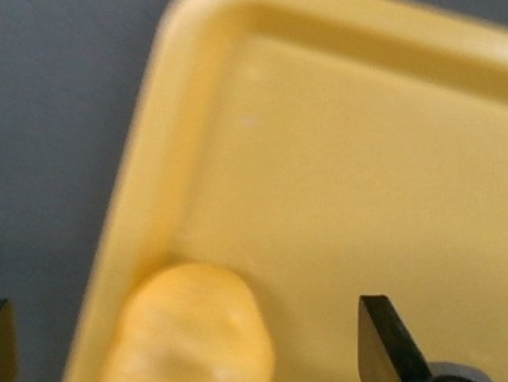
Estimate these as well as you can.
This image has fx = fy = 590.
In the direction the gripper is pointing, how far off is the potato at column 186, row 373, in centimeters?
Approximately 4.4 cm

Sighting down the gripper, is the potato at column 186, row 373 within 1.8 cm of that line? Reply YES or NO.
NO

